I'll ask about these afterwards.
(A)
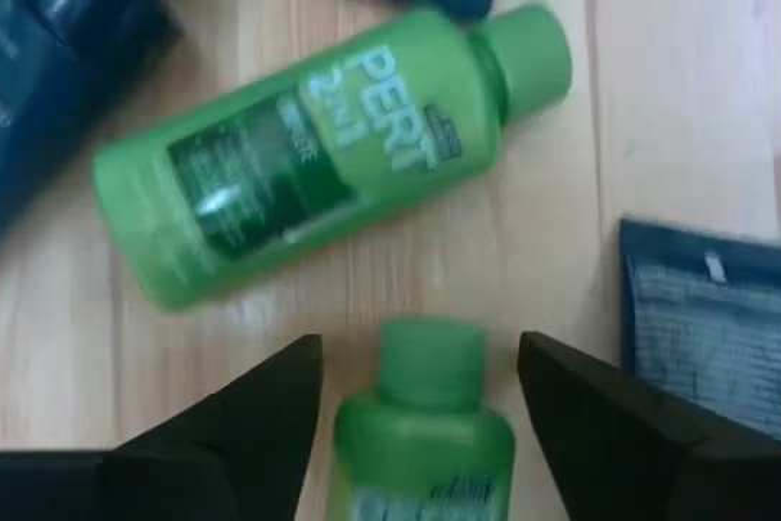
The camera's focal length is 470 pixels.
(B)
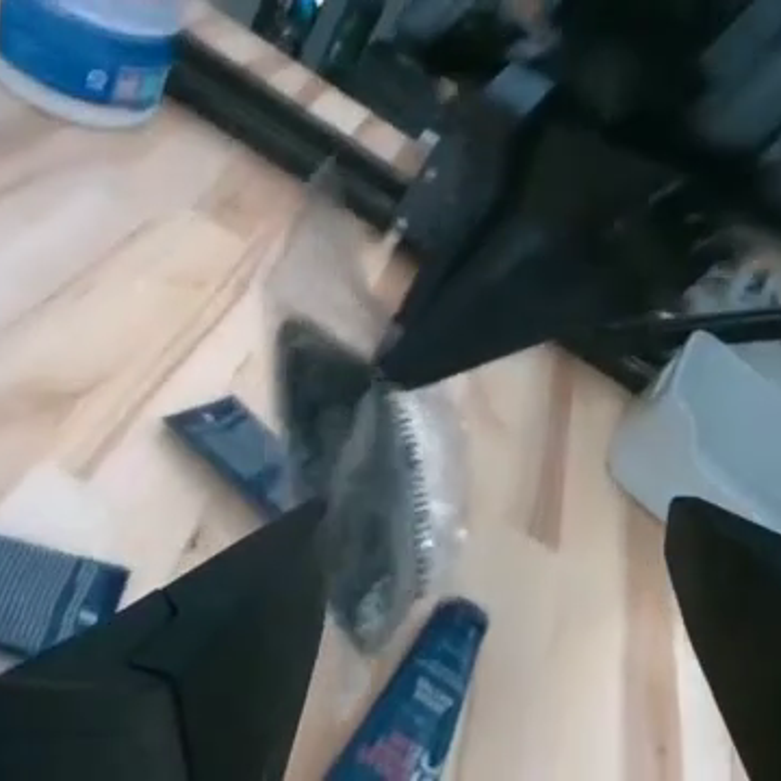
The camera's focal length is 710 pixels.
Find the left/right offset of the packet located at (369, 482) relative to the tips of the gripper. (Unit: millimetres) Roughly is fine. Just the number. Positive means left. 29
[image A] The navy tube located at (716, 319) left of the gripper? Nope
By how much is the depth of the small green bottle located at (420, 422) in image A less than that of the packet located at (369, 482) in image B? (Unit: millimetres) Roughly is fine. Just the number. 92
